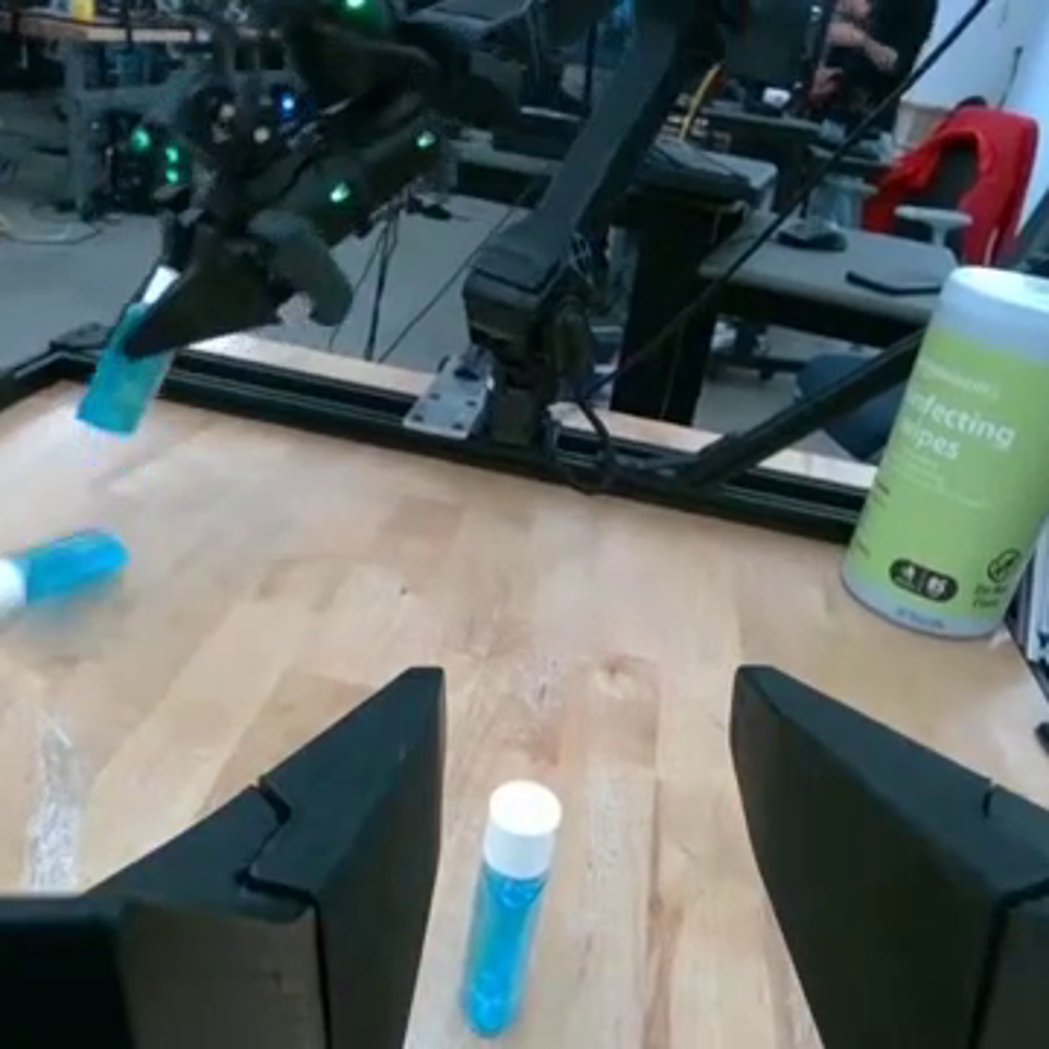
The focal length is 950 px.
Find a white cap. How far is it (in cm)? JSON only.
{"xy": [523, 814], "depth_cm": 29.4}
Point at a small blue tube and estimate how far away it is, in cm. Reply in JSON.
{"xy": [126, 380], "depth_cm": 47.9}
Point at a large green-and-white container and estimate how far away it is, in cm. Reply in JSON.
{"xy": [1032, 336], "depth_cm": 52.2}
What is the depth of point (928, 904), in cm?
6.6
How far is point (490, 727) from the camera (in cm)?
46.7
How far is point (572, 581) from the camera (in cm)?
60.4
